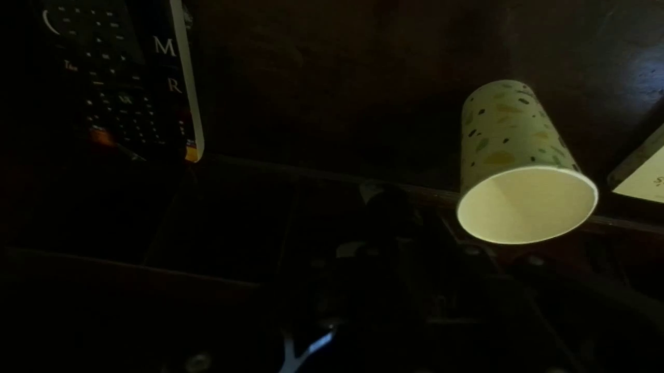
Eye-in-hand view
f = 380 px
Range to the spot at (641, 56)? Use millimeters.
281 millimeters, roughly.

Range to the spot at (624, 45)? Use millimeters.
276 millimeters, roughly.

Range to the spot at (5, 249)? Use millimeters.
332 millimeters, roughly.

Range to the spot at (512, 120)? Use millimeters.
267 millimeters, roughly.

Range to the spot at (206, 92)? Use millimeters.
350 millimeters, roughly.

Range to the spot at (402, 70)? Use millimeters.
311 millimeters, roughly.

